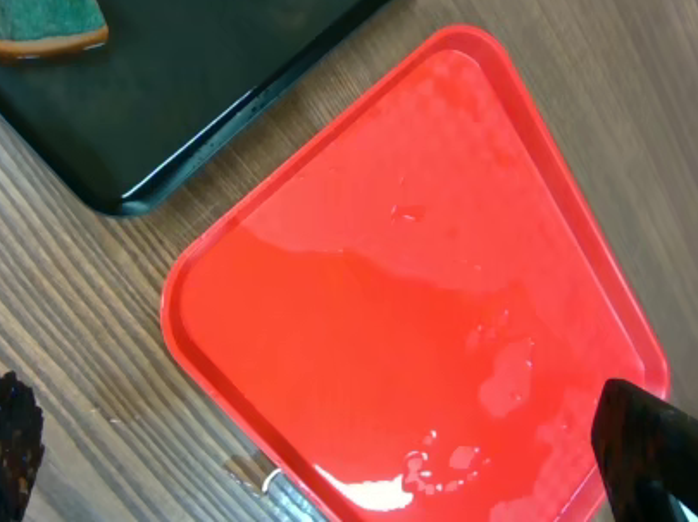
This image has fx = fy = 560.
Q: In the image from the wrist camera, what shift lines the gripper up on the sponge? Reply in plain English.
A: Roughly 12.3 centimeters to the left and 4.0 centimeters up.
Q: What's the horizontal offset of the tray at x=405, y=324 from the tool tip in this view? Reply in plain English.
A: 6.3 centimeters to the right, approximately.
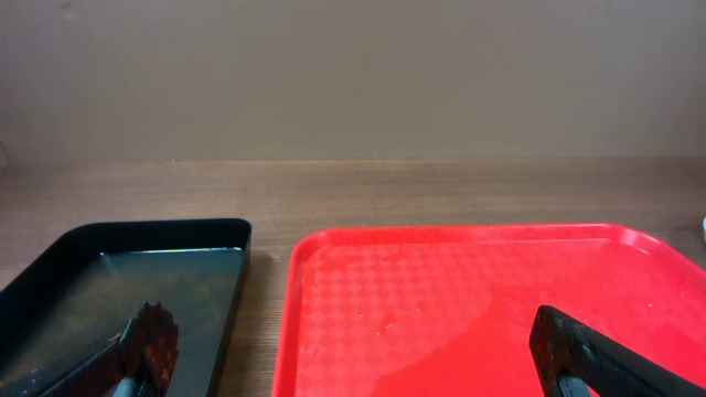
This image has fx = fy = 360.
Q: What's the horizontal offset of the tray at x=413, y=302 from the tool tip in this view? Reply in plain English.
A: 5.5 centimeters to the right, approximately.
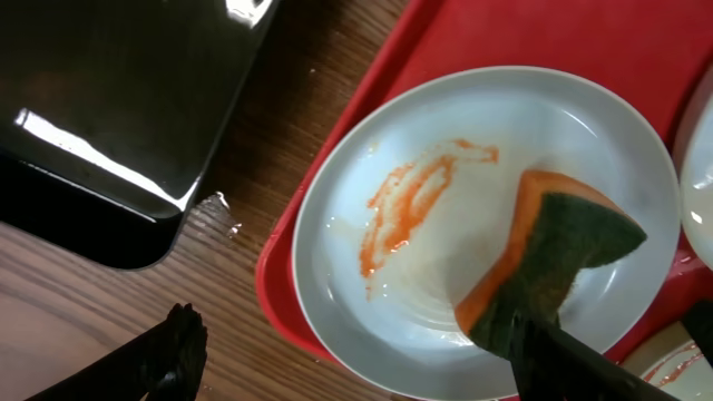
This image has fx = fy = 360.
Q: What's the horizontal offset of the sponge from the tool tip in this view? Reply in plain English.
A: 9.4 centimeters to the right, approximately.
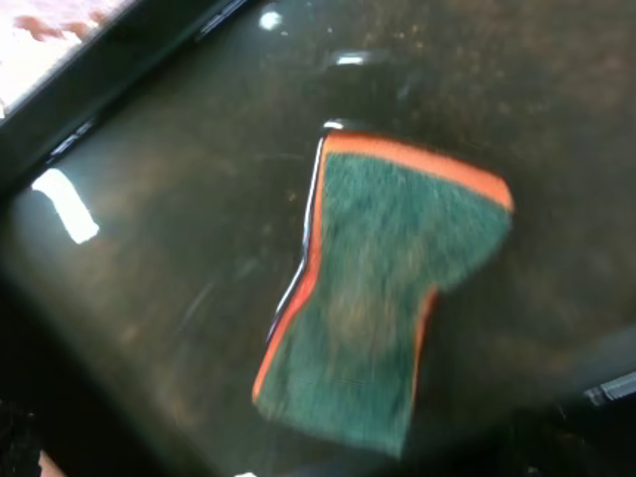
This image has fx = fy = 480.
Q: What's the horizontal offset of the sponge from the tool tip in this view? Reply in plain English.
A: 3.8 centimeters to the right, approximately.
